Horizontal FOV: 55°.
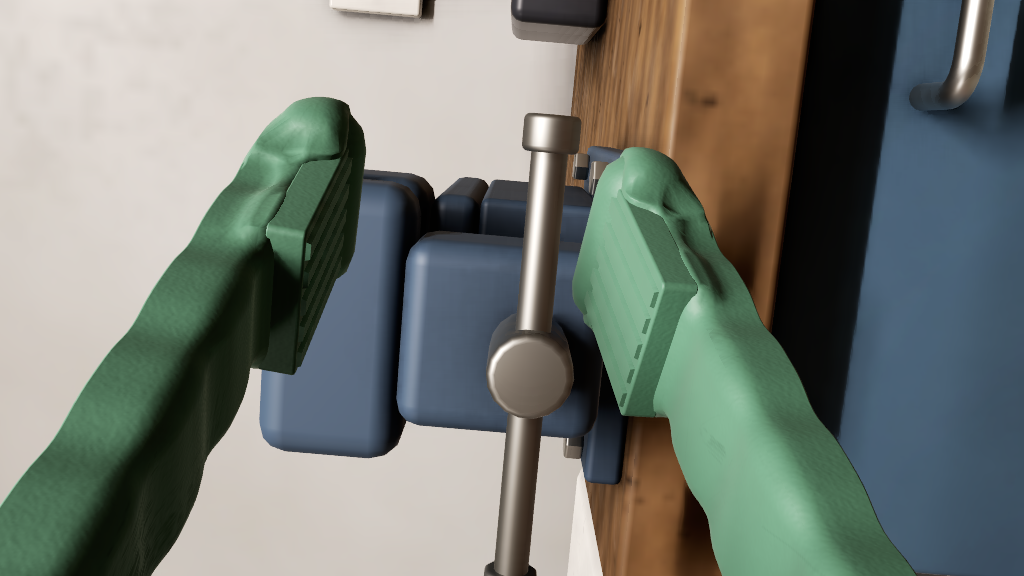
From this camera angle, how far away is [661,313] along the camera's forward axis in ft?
0.47

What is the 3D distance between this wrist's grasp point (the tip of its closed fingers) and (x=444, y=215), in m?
0.18

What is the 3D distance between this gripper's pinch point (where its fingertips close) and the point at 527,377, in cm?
9.6

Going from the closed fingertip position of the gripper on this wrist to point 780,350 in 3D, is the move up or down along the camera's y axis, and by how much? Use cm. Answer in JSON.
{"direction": "down", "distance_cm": 2.2}

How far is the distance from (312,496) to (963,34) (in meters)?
0.82

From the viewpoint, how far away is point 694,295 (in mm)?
143

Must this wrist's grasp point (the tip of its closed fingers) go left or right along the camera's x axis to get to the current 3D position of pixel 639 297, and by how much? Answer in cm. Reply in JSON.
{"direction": "right", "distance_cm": 2.6}

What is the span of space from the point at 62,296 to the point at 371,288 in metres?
0.78

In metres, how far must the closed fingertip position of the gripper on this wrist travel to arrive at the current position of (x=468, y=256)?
0.12

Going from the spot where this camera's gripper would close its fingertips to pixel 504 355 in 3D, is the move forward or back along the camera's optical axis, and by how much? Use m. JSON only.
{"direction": "forward", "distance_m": 0.087}

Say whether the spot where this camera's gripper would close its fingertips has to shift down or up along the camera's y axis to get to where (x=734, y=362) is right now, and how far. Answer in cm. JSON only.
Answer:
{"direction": "down", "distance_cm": 2.4}

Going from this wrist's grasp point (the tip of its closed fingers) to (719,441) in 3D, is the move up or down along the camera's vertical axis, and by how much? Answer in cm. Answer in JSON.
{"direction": "down", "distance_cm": 3.4}

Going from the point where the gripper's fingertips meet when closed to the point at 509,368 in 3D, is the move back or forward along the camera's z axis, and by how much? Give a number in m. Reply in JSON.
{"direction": "forward", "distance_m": 0.087}

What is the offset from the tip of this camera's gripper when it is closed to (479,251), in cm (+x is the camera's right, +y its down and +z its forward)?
(-0.3, 0.3, 12.2)

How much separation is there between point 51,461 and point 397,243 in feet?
0.69

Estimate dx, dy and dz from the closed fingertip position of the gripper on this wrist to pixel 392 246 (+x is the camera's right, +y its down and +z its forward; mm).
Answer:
(-30, 1, 126)

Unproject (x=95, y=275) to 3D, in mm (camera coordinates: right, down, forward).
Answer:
(-409, -12, 965)

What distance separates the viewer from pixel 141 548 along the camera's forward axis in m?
0.10

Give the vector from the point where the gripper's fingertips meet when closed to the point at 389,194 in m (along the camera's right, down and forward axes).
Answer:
(-0.031, -0.015, 0.126)

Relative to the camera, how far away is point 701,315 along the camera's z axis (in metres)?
0.14
